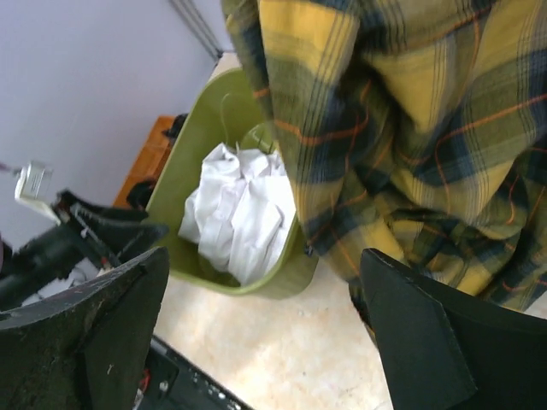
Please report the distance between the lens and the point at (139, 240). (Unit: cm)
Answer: 43.5
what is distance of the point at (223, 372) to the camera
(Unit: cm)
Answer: 56.7
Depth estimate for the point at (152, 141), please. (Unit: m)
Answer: 0.858
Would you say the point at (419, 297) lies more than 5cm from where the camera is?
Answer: Yes
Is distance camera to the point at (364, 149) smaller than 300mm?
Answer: Yes
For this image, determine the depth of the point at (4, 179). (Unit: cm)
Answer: 65.7
